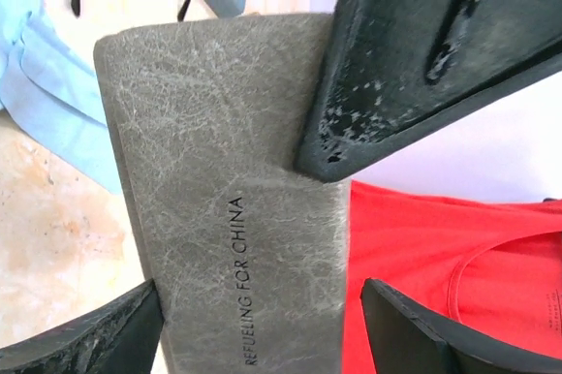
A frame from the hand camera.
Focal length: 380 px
how far do I still have to push forward to be even with the light blue cloth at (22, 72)
Use inches. Leave out the unit.
7.5

Side of the light blue cloth with respect to the end effector: left or right?
left

